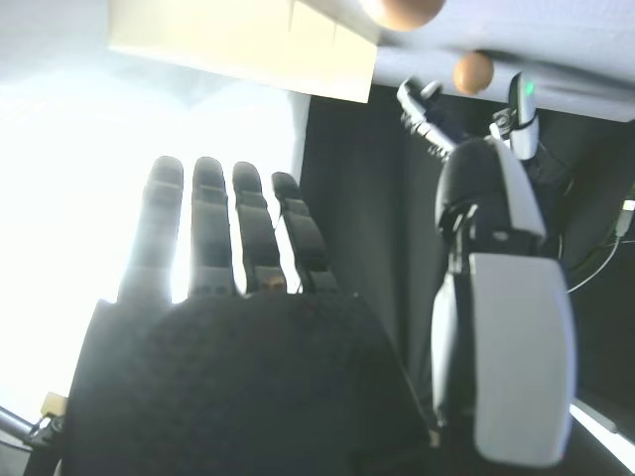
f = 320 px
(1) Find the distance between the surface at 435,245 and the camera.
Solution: 83 cm
